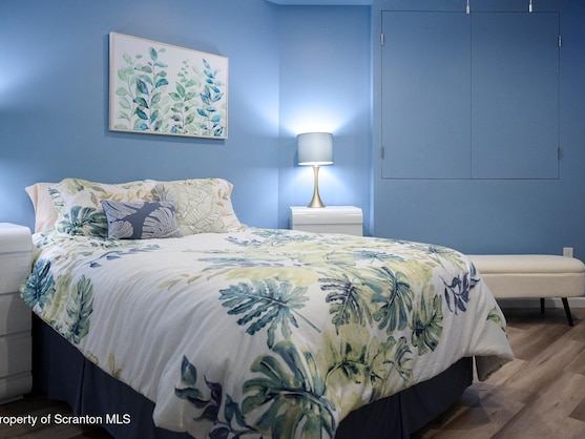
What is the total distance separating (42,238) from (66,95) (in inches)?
38.1

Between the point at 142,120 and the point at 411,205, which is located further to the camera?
the point at 411,205

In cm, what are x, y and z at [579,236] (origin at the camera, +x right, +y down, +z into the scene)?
(236, 14, 399)

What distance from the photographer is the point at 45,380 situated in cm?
225

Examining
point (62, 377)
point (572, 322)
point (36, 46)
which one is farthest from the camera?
point (572, 322)

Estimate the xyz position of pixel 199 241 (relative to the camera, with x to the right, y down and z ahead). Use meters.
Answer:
(-0.49, 0.11, 2.48)

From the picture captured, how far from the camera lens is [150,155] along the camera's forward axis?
3301 millimetres

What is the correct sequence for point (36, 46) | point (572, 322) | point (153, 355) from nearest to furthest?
1. point (153, 355)
2. point (36, 46)
3. point (572, 322)

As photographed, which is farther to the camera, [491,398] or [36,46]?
[36,46]

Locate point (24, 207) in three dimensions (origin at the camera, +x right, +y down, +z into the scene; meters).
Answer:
(-1.55, -0.07, 2.75)

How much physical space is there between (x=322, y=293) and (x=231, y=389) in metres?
0.39

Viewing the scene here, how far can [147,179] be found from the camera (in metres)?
3.29

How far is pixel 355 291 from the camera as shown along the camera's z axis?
4.92ft

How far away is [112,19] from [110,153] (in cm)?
87

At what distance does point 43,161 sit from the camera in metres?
2.81

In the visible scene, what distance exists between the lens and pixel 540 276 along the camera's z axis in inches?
137

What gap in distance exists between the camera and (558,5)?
3922 millimetres

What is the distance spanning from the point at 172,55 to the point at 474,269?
2465 millimetres

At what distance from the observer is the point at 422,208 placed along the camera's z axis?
3977mm

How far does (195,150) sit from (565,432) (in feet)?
9.15

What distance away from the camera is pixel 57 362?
213 centimetres

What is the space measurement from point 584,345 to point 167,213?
2.68 metres

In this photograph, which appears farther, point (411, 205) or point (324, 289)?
point (411, 205)
